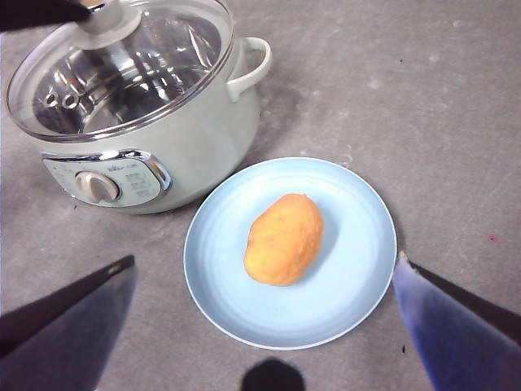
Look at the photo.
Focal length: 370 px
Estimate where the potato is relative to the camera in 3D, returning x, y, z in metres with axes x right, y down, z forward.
0.015, 0.039, 0.309
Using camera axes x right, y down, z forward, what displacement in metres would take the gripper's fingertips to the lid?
-0.197, -0.180, 0.334
